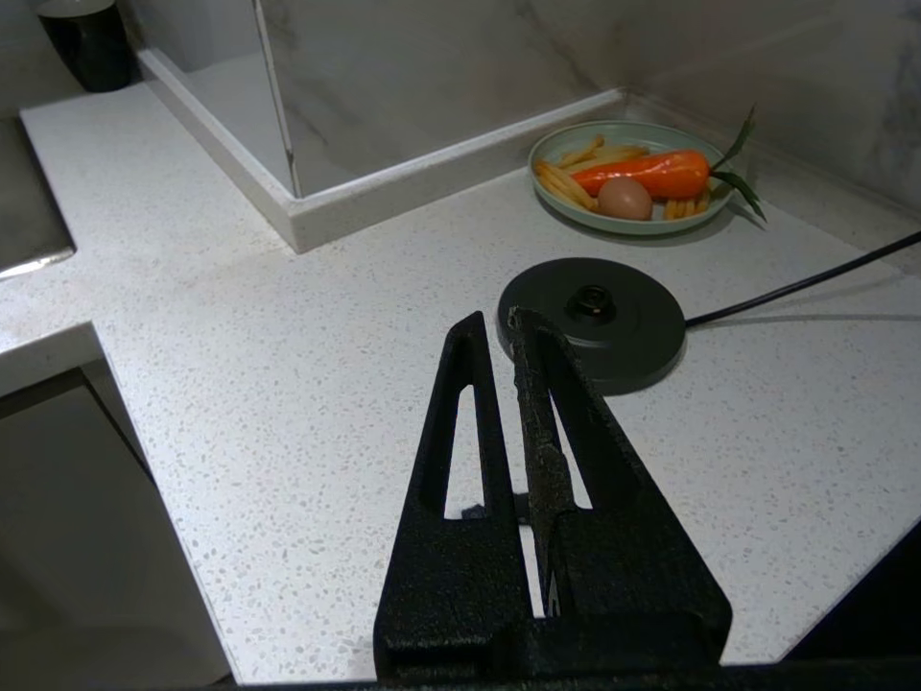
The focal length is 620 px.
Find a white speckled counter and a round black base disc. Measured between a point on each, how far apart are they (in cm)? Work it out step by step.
White speckled counter: at (274, 336), depth ≈ 48.0 cm
Round black base disc: at (591, 321), depth ≈ 45.4 cm
Difference across the image ≈ 24.0 cm
Depth difference = 48.0 - 45.4 = 2.6 cm
Total distance = sqrt(difference across the image^2 + depth difference^2) = sqrt(24.0^2 + 2.6^2) = 24.1 cm
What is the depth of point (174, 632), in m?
0.839
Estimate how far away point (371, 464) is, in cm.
39.5
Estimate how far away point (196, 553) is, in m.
0.355
